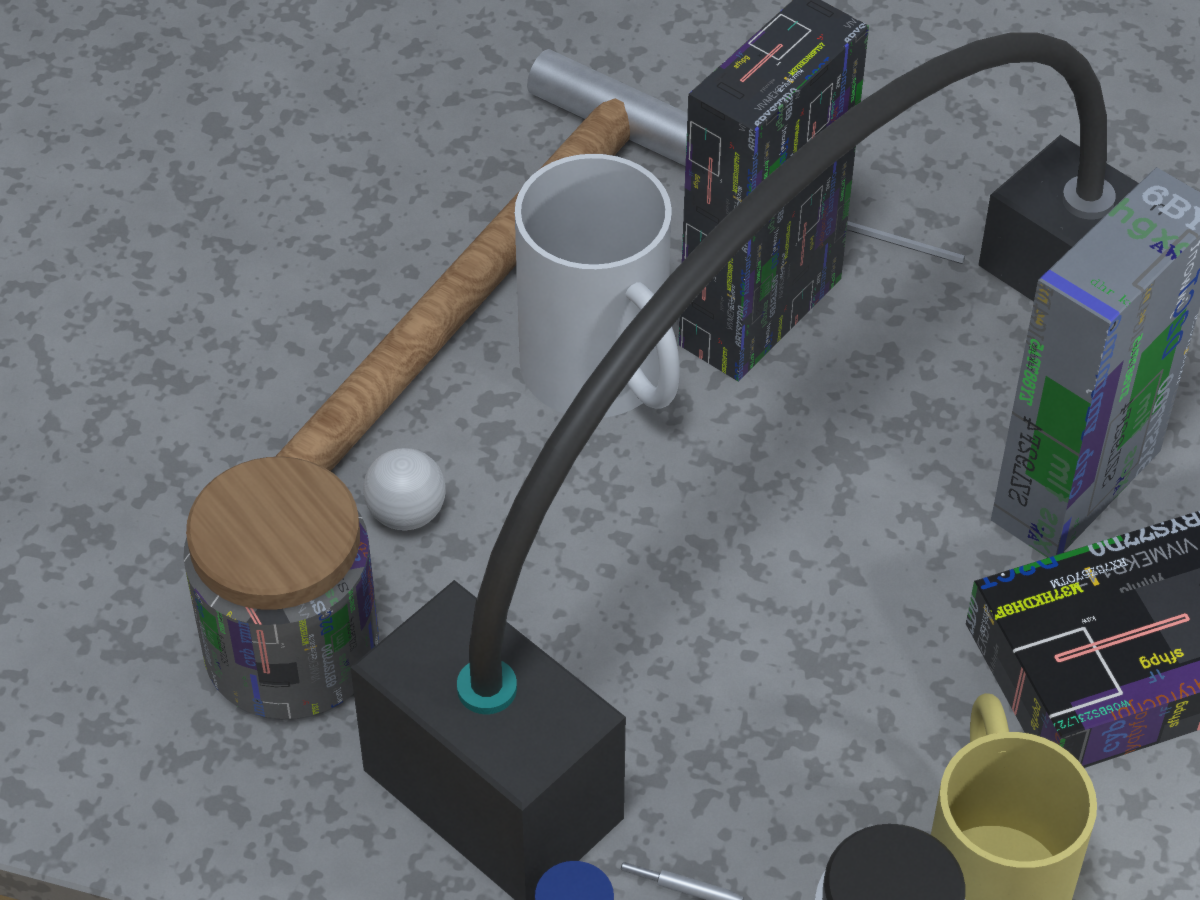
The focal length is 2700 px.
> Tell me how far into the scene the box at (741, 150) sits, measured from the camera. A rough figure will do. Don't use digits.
one hundred twenty-five centimetres
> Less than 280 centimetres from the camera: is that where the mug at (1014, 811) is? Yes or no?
yes
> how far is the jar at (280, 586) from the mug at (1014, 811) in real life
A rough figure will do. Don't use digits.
thirty-four centimetres
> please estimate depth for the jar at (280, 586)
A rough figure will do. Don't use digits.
one hundred seventeen centimetres
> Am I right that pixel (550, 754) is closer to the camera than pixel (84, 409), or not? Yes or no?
yes
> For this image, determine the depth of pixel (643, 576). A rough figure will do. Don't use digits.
one hundred thirty centimetres
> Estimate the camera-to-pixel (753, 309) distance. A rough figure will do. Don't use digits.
one hundred thirty-four centimetres
